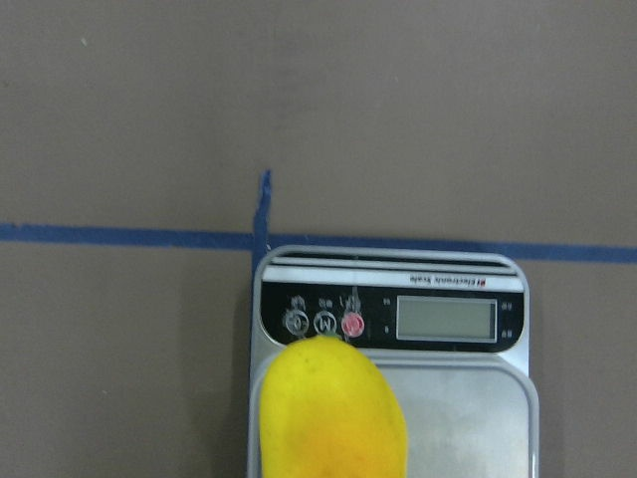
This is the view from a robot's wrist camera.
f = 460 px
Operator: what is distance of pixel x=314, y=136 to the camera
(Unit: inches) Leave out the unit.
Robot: 10.5
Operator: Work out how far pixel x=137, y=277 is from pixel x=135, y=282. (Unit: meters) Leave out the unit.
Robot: 0.003
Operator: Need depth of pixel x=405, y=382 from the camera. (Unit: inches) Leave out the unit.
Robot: 9.2
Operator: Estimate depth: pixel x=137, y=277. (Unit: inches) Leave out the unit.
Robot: 10.1
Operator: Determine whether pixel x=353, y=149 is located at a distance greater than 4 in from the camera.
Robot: yes
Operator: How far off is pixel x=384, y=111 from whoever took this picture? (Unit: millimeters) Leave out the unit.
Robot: 270
